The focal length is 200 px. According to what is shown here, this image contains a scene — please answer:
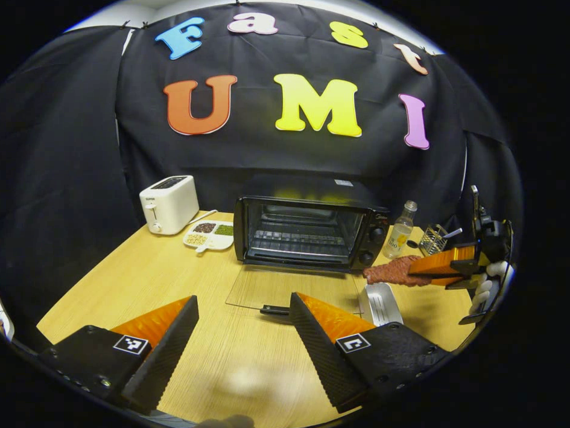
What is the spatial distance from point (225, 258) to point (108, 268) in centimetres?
33.3

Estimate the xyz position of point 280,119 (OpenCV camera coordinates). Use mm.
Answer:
(1, -396, 641)

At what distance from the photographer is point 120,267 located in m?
0.35

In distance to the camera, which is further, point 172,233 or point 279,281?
point 172,233

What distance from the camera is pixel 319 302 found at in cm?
12.9

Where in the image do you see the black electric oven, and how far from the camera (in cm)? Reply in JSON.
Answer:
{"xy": [307, 232], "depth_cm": 53.6}

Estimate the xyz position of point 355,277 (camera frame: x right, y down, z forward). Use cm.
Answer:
(18.3, 17.5, 43.6)

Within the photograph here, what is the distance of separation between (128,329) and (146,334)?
1.3 cm

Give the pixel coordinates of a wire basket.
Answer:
(432, 238)

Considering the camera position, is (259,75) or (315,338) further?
(259,75)

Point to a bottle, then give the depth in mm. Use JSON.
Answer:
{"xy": [401, 232], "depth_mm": 469}

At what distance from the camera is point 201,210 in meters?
0.70

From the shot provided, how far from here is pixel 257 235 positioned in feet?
1.63

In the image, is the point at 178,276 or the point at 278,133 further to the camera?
the point at 278,133

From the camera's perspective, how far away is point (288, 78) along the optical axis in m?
0.56

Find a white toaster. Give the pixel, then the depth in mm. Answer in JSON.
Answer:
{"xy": [169, 203], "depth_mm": 473}

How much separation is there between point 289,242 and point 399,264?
0.915 feet

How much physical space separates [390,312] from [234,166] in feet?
2.33

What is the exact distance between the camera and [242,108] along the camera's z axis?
0.61 meters

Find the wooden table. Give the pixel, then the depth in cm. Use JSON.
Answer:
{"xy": [163, 279], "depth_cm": 35.6}

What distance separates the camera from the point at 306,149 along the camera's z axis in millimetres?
690

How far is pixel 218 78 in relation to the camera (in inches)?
20.94
